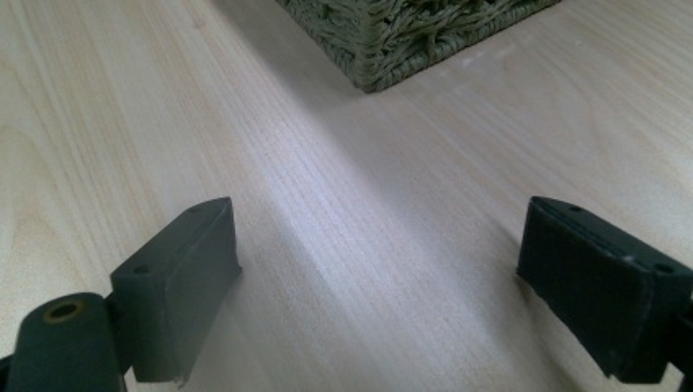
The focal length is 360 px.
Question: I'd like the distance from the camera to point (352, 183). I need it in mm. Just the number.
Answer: 122

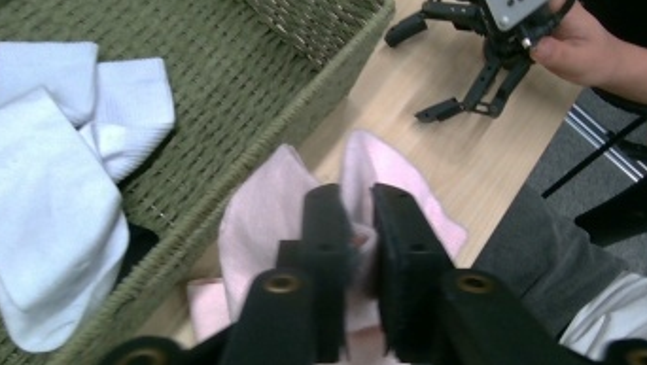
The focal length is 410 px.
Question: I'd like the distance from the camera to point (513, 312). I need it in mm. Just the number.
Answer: 65

